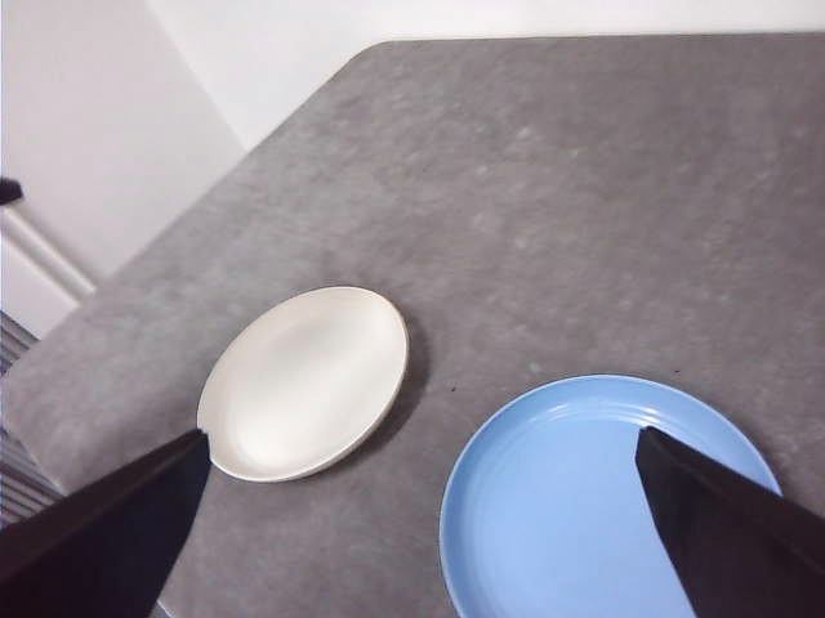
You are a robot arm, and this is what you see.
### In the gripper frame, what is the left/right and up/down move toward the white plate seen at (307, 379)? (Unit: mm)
left 106 millimetres, then down 182 millimetres

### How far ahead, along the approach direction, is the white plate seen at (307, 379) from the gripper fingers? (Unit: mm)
368 millimetres

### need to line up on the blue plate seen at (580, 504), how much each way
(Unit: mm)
right 101 millimetres, then down 182 millimetres

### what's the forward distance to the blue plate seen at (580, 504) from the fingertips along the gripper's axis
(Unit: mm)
199 millimetres

